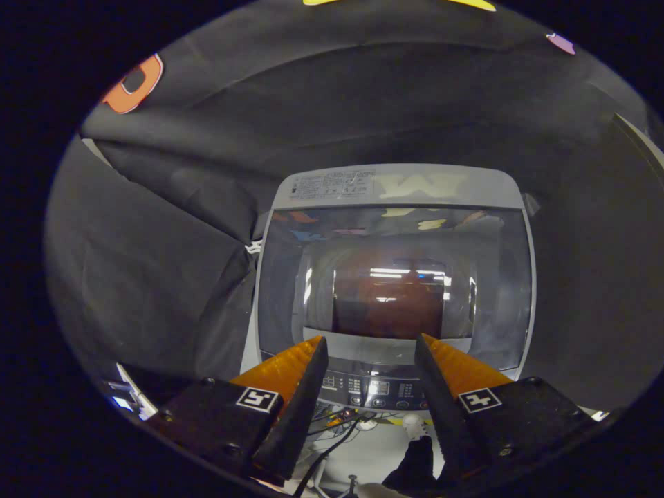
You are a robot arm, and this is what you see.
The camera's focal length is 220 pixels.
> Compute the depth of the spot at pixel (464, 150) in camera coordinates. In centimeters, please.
Approximately 57.4cm
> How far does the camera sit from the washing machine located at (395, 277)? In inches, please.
Approximately 9.3in
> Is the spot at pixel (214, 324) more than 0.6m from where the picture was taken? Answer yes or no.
Yes
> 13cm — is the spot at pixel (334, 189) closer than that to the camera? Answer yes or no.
No
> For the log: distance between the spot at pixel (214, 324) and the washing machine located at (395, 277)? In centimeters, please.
Approximately 117.7cm
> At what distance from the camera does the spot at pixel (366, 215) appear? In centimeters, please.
Approximately 27.2cm
